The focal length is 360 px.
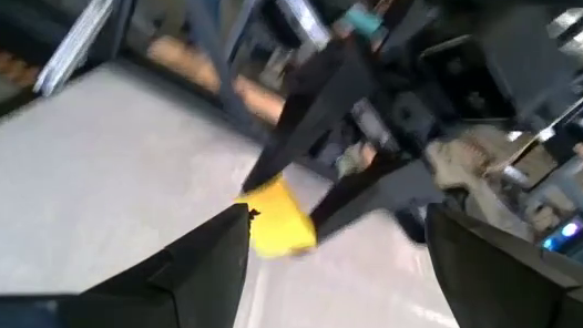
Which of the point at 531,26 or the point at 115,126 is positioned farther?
the point at 115,126

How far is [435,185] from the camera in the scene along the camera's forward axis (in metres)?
0.18

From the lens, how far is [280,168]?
16.1 cm

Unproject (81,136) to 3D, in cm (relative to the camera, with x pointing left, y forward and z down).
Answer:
(23.9, 41.3, -3.1)

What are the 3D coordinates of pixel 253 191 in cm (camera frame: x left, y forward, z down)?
(1.6, 15.3, 1.1)

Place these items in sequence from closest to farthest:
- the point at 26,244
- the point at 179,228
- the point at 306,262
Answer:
the point at 26,244 → the point at 179,228 → the point at 306,262

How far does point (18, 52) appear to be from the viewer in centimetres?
46.6

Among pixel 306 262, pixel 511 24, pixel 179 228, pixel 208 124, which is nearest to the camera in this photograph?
pixel 511 24

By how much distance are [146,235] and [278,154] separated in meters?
0.25

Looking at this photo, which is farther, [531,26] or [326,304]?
[326,304]

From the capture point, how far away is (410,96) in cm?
18.7

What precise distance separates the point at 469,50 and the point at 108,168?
0.37 metres

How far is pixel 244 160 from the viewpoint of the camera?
1.759 feet

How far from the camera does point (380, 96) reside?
0.18m

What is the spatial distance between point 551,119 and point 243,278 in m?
0.16

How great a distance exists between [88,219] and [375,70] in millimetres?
298

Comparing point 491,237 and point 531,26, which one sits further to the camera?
point 531,26

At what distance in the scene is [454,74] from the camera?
16.5cm

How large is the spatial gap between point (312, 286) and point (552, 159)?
9.312 ft

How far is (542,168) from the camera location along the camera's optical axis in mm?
2569

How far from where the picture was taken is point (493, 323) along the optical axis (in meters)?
0.07

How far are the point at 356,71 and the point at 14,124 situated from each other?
382 mm

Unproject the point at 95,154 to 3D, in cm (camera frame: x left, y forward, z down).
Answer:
(21.8, 40.4, -1.0)
